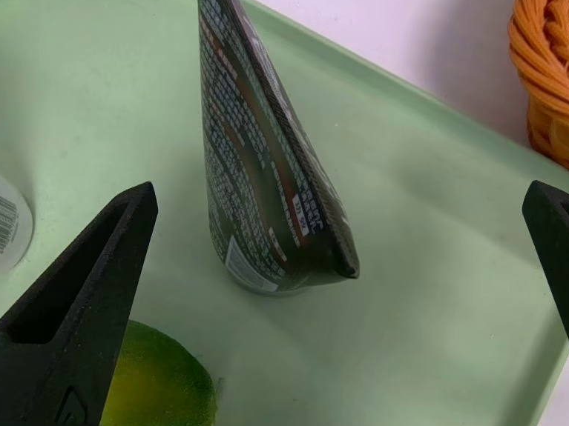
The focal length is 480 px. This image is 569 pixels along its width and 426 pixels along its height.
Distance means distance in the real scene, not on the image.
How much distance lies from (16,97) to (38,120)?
0.017 meters

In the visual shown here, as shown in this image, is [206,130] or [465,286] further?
[465,286]

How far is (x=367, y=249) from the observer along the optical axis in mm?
205

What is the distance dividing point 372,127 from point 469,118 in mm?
43

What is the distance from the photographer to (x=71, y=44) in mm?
237

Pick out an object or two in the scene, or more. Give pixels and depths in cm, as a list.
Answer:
- lime (156, 401): 14.0 cm
- tube (257, 170): 11.1 cm

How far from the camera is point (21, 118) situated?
22.5cm

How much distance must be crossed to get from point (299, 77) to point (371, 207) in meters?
0.072

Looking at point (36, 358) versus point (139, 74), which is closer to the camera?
point (36, 358)

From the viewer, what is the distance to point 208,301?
19.9cm

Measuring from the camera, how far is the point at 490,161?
21.5 centimetres

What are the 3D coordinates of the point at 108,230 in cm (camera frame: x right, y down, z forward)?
(-3.6, 0.3, 9.8)

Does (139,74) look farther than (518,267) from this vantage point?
Yes

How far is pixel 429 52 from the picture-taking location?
237 mm

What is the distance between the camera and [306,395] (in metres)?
0.188

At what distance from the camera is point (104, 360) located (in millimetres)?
86

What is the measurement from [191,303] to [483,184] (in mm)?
138

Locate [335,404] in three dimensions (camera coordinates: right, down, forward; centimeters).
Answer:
(2.0, 7.5, 18.7)
